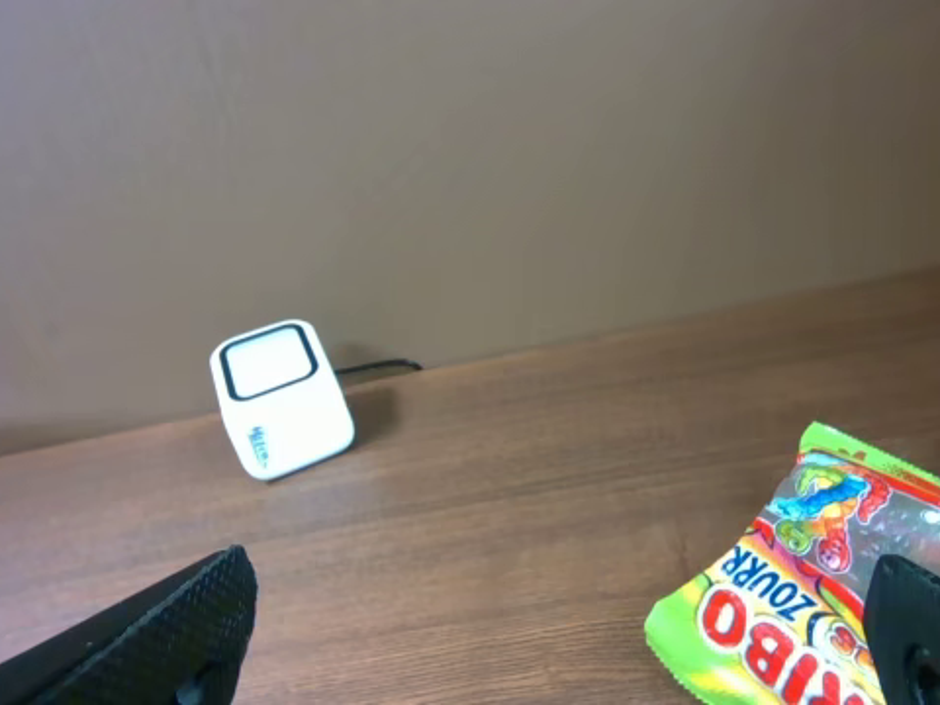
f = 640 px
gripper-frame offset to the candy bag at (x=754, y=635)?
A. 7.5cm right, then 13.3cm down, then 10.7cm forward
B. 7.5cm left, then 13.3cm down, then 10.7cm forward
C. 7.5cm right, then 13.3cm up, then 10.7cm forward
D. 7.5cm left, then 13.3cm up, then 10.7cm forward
A
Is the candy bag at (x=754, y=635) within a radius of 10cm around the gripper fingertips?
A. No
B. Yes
A
